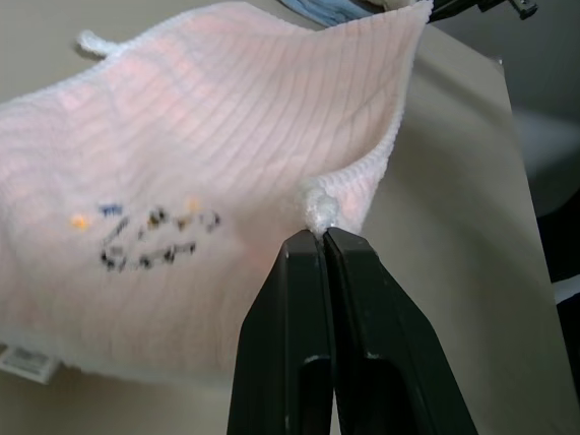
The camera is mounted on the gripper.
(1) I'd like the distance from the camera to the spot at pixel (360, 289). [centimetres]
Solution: 7 centimetres
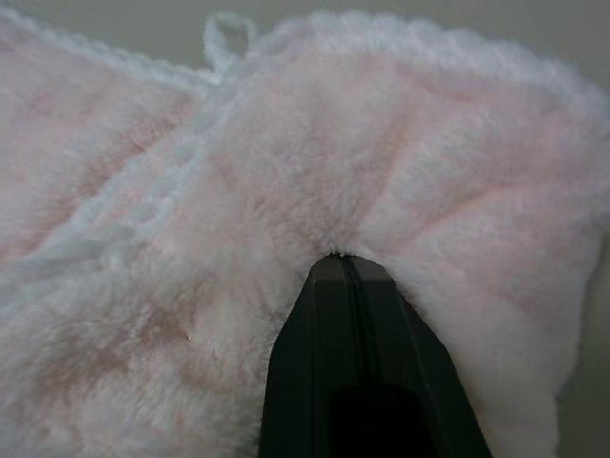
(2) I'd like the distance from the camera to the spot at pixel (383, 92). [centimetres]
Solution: 10 centimetres
